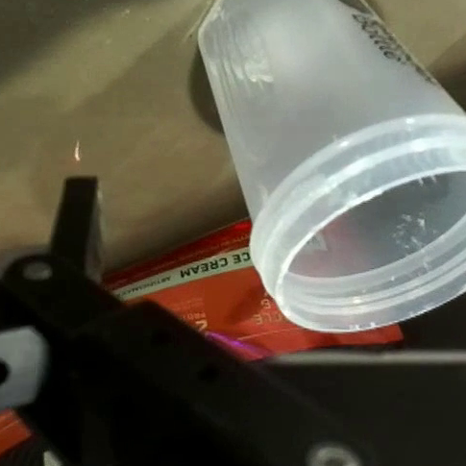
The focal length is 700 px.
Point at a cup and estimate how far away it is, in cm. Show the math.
Pixel: (313, 57)
Edge pixels: (235, 165), (461, 107)
Apparent size = sqrt((461 - 235)^2 + (165 - 107)^2) = 233 px
True size: about 7.7 cm
Depth = focal length * true size / apparent size = 700 * 7.7 / 233 = 23.1 cm
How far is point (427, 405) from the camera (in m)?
0.088
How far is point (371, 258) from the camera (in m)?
0.269
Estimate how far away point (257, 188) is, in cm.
23.5
